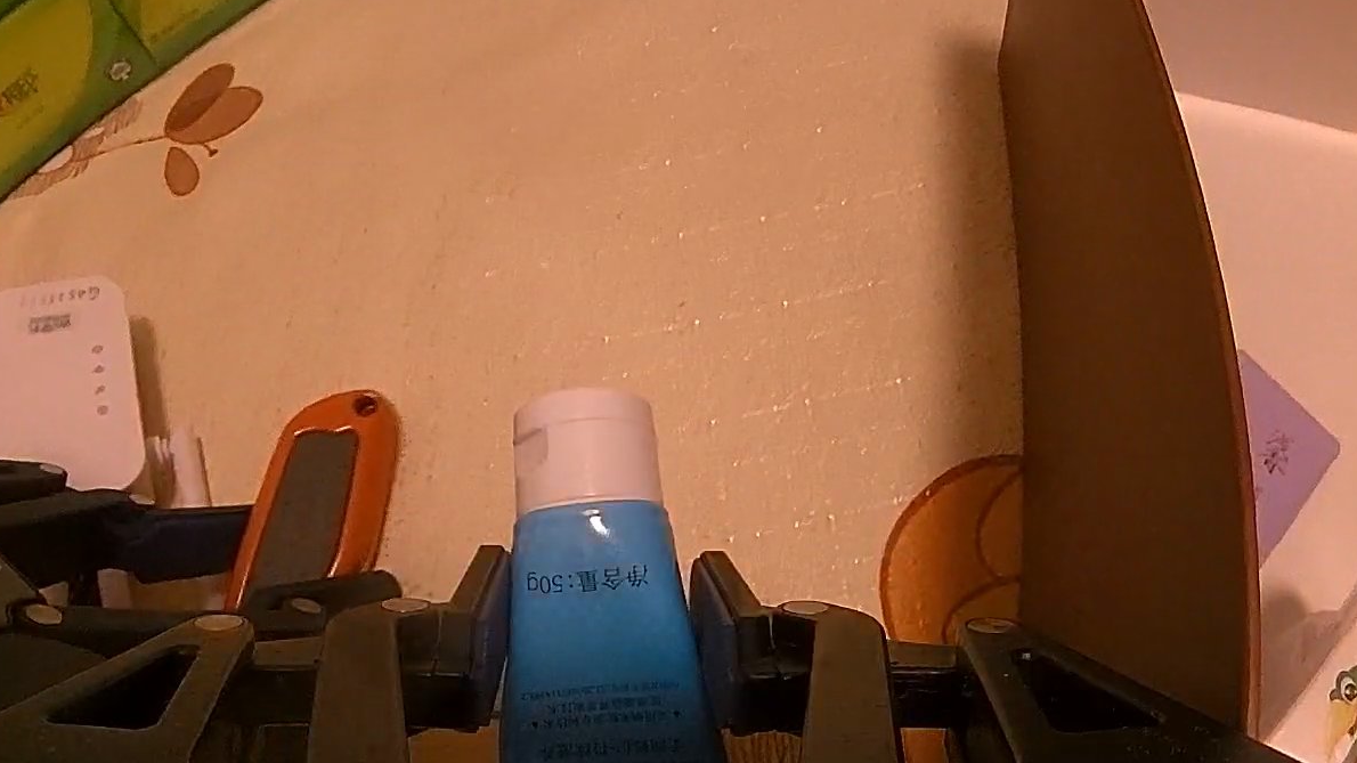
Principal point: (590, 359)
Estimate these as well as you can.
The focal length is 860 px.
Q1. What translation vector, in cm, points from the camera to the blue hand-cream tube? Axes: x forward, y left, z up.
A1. (11.7, -0.1, -5.1)

